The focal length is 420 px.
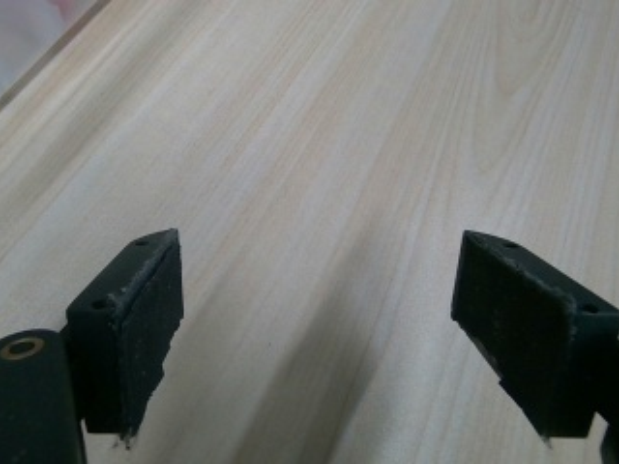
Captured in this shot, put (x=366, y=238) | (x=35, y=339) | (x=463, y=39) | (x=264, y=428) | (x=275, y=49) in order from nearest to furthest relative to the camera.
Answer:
(x=35, y=339) < (x=264, y=428) < (x=366, y=238) < (x=275, y=49) < (x=463, y=39)

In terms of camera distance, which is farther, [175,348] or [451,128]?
[451,128]

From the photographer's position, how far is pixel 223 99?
15.0 centimetres

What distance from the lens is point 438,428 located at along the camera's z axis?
124 mm

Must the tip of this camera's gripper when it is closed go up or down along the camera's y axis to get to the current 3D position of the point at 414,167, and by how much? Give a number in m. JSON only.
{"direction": "up", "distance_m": 0.031}

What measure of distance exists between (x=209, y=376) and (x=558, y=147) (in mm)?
161

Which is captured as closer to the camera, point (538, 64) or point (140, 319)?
point (140, 319)

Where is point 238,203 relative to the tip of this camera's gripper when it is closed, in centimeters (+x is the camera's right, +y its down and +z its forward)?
(-2.5, -1.7, 2.2)

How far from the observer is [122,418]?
0.07 metres

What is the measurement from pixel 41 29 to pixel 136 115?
0.122ft

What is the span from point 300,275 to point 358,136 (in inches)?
2.32

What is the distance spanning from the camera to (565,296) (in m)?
0.07

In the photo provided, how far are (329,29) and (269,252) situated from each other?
0.10 metres

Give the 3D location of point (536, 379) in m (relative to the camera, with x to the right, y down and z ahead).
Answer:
(0.039, 0.026, 0.075)

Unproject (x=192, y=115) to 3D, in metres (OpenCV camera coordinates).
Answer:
(-0.041, -0.041, 0.145)

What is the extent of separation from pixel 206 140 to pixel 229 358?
7.3 centimetres

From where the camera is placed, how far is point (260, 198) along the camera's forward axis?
0.14 metres

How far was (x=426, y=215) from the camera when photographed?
0.494ft

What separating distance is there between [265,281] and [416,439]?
0.207 ft

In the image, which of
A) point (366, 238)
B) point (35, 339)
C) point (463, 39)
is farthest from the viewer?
point (463, 39)

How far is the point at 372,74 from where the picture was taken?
0.17 metres

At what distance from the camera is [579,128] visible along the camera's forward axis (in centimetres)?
18.4

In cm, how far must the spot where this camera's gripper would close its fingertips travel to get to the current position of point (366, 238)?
3.3

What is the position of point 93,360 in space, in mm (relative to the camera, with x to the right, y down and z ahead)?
(-34, 20, 63)

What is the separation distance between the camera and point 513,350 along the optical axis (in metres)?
0.08

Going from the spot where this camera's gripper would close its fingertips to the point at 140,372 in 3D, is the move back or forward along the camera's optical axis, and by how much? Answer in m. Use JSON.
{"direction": "back", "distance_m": 0.044}

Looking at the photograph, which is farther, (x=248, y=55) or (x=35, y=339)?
(x=248, y=55)
